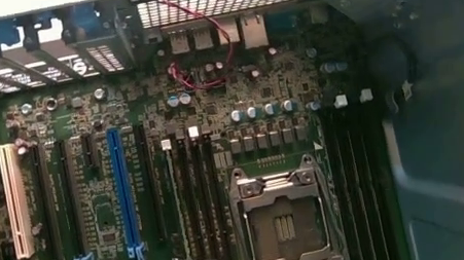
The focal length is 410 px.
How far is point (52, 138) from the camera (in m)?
0.317
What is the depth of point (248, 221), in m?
0.307
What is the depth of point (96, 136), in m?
0.317
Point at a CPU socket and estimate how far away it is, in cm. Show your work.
Position in the image: (282, 225)
Edges: (239, 237), (327, 216)
Apparent size = √((327 − 239)² + (237 − 216)²) = 90 px
Real size ≈ 6.9 cm
Distance = focal length × real size / apparent size = 410 × 6.9 / 90 = 31.4 cm
